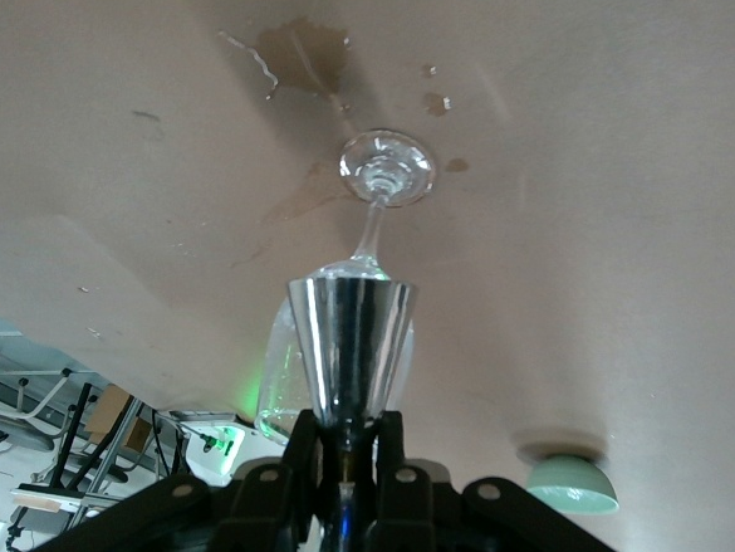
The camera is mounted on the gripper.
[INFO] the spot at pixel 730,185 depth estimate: 301mm.
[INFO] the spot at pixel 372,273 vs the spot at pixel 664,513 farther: The spot at pixel 664,513.
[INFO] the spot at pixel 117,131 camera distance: 370mm.
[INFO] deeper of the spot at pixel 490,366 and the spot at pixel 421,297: The spot at pixel 490,366.
